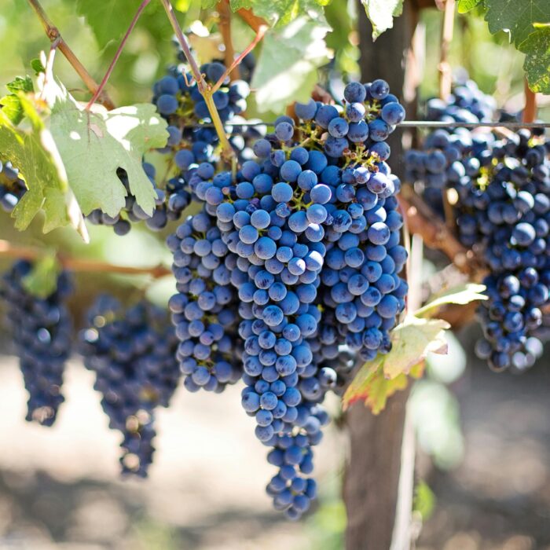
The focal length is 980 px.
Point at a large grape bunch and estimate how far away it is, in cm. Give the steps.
Position in the image: (304, 259)
Edges: (276, 507), (351, 83)
Size in the image = sqrt((351 - 276)^2 + (507 - 83)^2) = 431 px
Real size: about 25.5 cm
Depth = focal length * real size / size in the image = 980 * 25.5 / 431 = 58.0 cm
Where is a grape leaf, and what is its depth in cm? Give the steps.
Position in the image: (105, 150)
Edges: (50, 81), (151, 213)
Size in the image = sqrt((151 - 50)^2 + (213 - 81)^2) = 166 px
Real size: about 9.8 cm
Depth = focal length * real size / size in the image = 980 * 9.8 / 166 = 57.9 cm
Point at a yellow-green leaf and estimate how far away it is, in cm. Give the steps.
Position in the image: (455, 297)
Edges: (414, 312), (485, 287)
Size in the image = sqrt((485 - 414)^2 + (312 - 287)^2) = 75 px
Real size: about 4.7 cm
Depth = focal length * real size / size in the image = 980 * 4.7 / 75 = 61.4 cm
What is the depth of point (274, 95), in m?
0.510
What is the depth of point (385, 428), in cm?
80.9
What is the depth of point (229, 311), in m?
0.616
